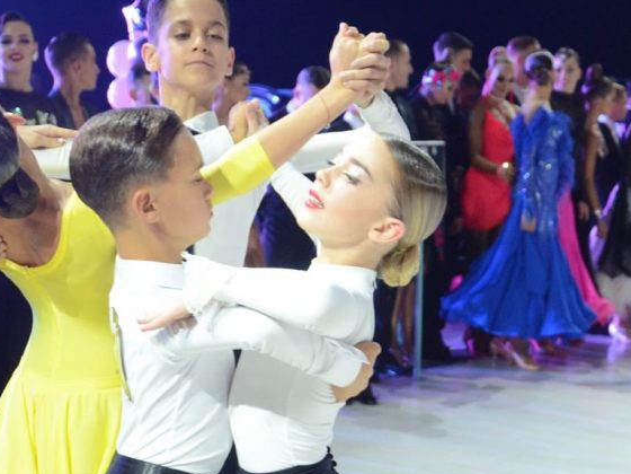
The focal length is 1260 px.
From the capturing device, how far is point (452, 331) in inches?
313

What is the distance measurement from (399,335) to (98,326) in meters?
4.20

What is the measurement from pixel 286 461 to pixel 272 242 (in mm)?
3739

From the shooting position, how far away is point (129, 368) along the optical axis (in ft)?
6.91

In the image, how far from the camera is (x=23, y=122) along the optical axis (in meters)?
2.56

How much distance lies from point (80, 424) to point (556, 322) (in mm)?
4444

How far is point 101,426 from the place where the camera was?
94.8 inches

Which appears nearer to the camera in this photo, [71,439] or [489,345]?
[71,439]

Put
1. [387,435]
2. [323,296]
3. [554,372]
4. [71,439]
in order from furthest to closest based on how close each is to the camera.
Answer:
[554,372] → [387,435] → [71,439] → [323,296]

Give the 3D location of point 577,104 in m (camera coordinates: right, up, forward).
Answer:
(1.52, 0.77, 7.36)

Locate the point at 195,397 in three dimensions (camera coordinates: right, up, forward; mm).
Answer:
(-199, -266, 2089)

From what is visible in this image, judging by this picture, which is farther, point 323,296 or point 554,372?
point 554,372

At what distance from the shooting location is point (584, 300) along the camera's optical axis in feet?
22.3

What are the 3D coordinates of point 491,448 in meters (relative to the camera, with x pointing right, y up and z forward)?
(0.69, -0.82, 4.91)

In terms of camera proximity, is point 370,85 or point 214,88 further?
point 214,88

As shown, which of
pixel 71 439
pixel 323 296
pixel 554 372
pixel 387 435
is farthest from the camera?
pixel 554 372

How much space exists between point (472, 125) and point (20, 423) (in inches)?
175

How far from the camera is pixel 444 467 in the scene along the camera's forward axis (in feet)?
15.2

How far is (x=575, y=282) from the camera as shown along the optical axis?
22.2 ft

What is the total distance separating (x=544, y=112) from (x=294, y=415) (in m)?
4.69

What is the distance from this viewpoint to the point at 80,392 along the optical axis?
2.41m

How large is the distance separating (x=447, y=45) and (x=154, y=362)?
5.15 m

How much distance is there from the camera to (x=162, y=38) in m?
2.75
